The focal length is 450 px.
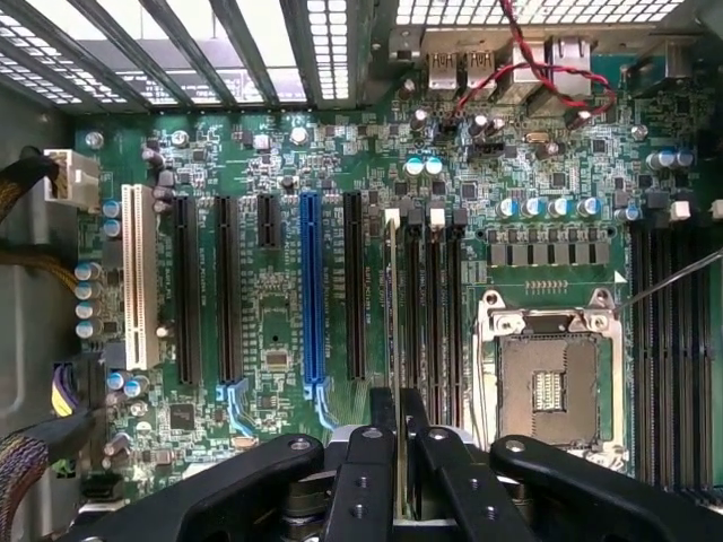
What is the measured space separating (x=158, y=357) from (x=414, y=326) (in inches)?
4.94

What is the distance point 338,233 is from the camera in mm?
220

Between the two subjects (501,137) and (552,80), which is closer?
(552,80)

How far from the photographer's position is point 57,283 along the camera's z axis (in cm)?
20.9

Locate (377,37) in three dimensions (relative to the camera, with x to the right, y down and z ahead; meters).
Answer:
(0.007, -0.103, 0.191)

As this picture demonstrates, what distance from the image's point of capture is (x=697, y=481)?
22.2 cm

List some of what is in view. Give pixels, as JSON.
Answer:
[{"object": "ram", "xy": [393, 315]}]

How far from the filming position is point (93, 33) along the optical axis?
5.81 inches

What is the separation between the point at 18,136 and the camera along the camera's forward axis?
191 mm

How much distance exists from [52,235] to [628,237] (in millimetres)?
282

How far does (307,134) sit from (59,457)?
16.9 centimetres

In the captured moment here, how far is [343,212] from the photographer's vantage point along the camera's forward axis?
0.695 ft

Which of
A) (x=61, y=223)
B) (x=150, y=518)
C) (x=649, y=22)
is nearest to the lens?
(x=150, y=518)

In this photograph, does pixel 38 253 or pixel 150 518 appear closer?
pixel 150 518

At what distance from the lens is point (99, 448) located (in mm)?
212

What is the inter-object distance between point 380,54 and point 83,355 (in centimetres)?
19.7

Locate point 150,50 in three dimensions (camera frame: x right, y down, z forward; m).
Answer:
(-0.076, -0.082, 0.160)

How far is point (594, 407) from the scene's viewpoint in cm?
22.2
